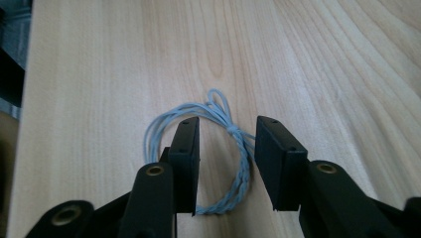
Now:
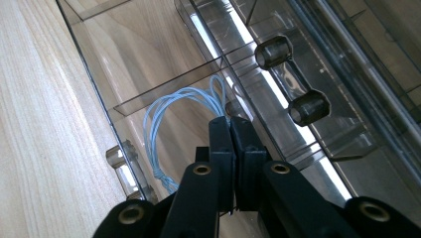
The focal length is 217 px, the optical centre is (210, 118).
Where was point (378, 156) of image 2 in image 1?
on the gripper
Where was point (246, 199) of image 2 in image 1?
on the gripper
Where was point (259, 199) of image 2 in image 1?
on the gripper
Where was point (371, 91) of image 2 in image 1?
on the gripper
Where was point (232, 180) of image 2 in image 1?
on the gripper
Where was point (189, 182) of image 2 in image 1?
on the gripper
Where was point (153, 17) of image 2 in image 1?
out of view
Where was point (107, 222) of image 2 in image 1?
on the gripper
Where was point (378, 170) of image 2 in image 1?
on the gripper
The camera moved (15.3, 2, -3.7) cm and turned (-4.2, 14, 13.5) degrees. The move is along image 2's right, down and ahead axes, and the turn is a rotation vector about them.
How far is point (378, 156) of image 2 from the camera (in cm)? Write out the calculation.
Match in image 1: it moves with the camera, so can't triangulate
Estimated depth: about 6.8 cm
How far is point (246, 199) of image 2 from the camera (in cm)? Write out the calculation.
Match in image 1: it moves with the camera, so can't triangulate
Estimated depth: about 7.9 cm
